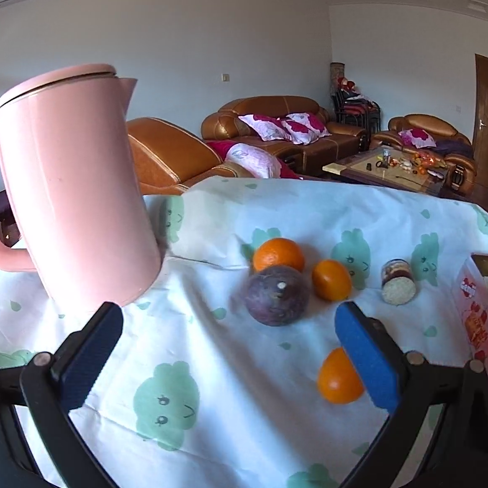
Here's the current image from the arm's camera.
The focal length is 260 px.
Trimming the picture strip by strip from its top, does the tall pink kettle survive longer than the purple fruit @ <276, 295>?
No
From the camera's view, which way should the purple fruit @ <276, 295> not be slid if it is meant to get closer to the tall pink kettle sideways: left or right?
Right
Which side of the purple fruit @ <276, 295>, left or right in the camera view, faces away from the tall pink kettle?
Right
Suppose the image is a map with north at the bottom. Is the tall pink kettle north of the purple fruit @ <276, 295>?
No
